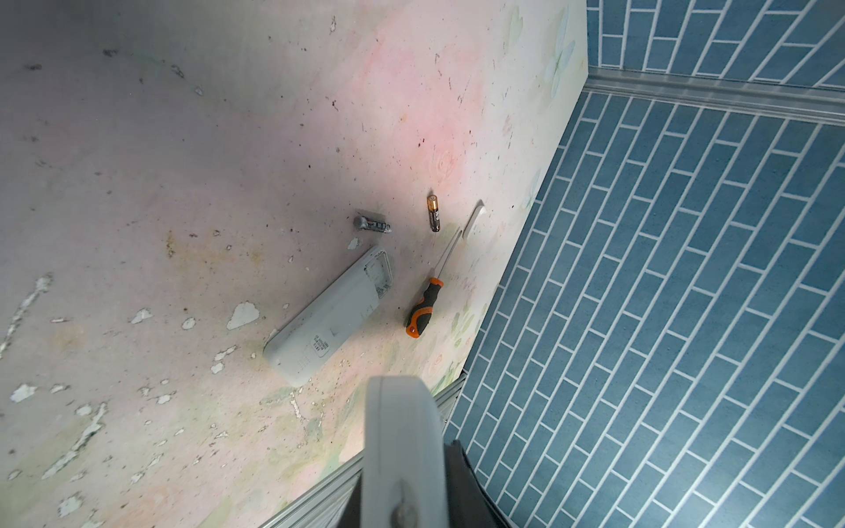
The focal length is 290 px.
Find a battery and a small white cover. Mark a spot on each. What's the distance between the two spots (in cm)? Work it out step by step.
Battery: pixel (434, 212), depth: about 33.2 cm
Small white cover: pixel (474, 220), depth: about 42.9 cm
Offset across the image: about 6.8 cm
Depth offset = 42.9 - 33.2 = 9.7 cm
Straight-line distance = sqrt(offset across the image^2 + depth offset^2) = sqrt(6.8^2 + 9.7^2) = 11.8 cm
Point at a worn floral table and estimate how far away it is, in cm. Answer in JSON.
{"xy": [183, 159], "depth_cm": 14.2}
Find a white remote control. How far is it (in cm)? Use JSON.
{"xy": [329, 315], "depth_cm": 24.5}
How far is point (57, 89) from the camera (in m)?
0.106
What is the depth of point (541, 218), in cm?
73.7
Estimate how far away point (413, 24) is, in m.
0.216
